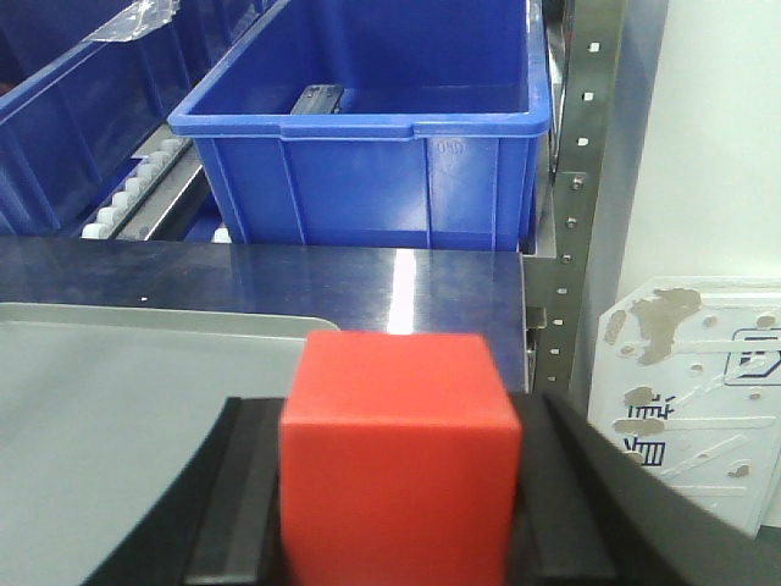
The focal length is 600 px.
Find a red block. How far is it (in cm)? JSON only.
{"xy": [399, 434], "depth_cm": 8.1}
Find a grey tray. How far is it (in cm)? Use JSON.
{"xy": [115, 391], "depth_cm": 45.0}
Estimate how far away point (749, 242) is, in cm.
77.3
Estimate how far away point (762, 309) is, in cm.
81.4
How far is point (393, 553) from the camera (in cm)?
8.7
